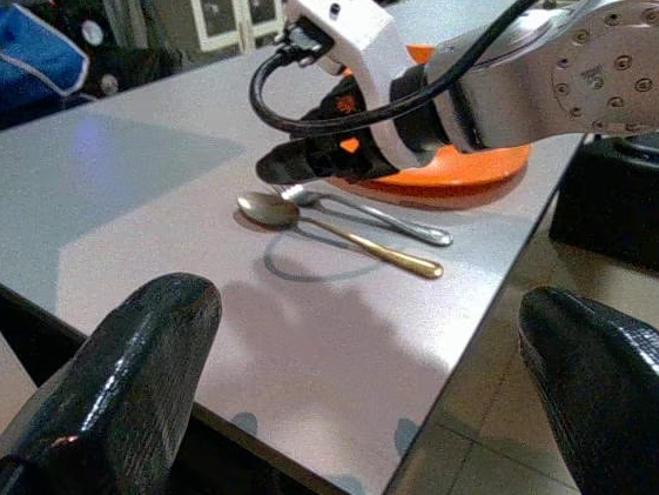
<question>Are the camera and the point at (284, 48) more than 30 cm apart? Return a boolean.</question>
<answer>False</answer>
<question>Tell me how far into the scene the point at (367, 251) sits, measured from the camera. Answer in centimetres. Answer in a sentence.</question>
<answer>Along the camera's viewing axis, the point at (367, 251) is 34.7 cm out.</answer>
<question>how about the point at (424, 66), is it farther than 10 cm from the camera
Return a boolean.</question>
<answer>True</answer>
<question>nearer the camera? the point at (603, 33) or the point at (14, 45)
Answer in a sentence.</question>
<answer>The nearer to the camera, of the point at (603, 33) and the point at (14, 45), is the point at (603, 33).</answer>
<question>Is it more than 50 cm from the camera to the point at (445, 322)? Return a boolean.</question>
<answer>False</answer>
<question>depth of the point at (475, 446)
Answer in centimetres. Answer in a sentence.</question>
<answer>From the look of it, the point at (475, 446) is 93.6 cm from the camera.</answer>
